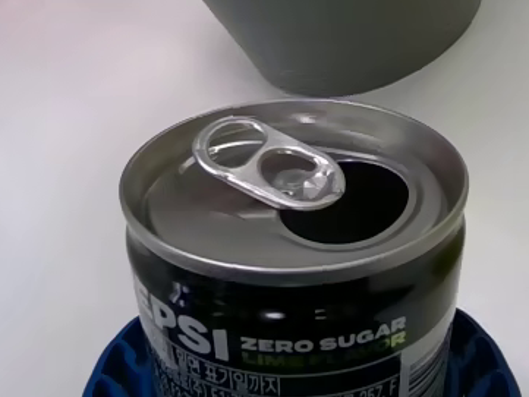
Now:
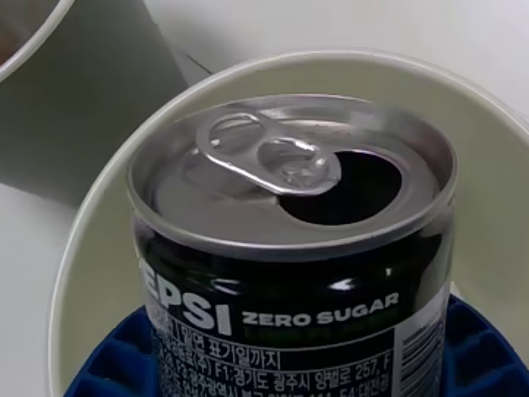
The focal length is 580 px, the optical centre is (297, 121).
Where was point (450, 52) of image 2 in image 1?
out of view
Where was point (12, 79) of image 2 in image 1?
out of view
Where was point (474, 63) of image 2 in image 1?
out of view
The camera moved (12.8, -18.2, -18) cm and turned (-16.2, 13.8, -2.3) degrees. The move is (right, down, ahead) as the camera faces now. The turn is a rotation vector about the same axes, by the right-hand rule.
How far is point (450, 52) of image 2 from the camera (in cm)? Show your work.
Same point in image 1: out of view, so can't triangulate
Depth by eye ≈ 49.0 cm
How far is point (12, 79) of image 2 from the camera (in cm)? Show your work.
Same point in image 1: out of view, so can't triangulate
Depth by eye ≈ 28.2 cm
